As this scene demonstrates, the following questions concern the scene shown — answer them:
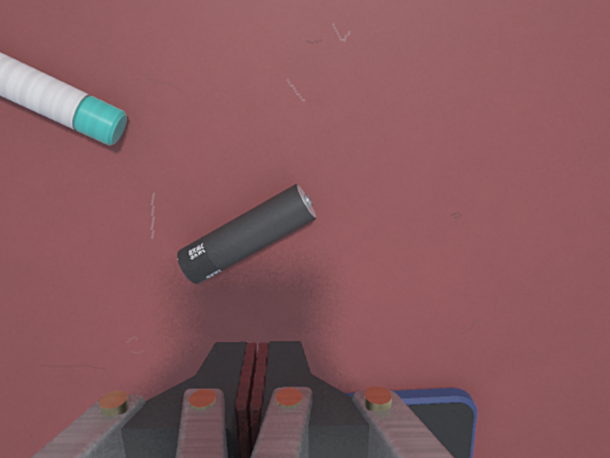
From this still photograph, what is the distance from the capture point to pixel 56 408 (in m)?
0.199

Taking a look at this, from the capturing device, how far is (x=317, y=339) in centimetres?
18.9

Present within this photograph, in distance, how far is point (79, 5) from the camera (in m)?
0.143

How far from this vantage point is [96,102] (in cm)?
14.6

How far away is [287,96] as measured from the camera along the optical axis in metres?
0.154

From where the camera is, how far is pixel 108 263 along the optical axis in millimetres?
175

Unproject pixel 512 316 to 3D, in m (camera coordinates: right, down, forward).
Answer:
(0.084, 0.035, 0.187)

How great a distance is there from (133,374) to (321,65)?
0.476 feet

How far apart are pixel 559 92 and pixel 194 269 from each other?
138 mm

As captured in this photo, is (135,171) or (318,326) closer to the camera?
(135,171)

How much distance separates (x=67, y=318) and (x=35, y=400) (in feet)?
0.152

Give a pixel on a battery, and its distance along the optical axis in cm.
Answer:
(247,234), 15.7 cm

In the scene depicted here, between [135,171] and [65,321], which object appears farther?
[65,321]

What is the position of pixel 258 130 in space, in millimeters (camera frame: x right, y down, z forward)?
(-16, -34, 158)

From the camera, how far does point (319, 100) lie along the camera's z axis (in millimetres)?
155

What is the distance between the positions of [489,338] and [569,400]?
0.168ft

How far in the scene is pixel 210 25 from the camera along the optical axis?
14.6 cm

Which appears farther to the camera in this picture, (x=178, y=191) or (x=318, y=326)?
(x=318, y=326)
